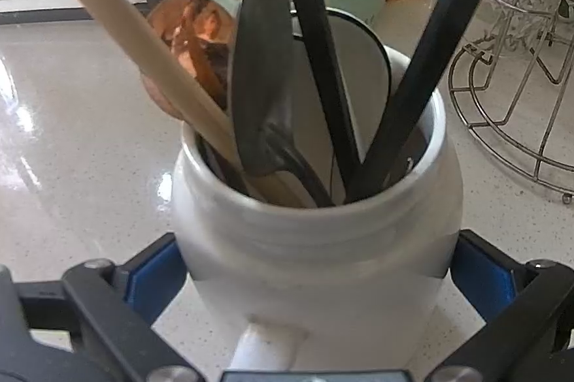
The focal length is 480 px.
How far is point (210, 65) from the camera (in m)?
0.10
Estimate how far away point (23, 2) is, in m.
0.40
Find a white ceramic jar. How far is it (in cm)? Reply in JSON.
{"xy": [321, 290], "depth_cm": 9.4}
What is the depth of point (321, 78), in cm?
9.4
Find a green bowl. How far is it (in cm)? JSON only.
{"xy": [361, 1], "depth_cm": 31.5}
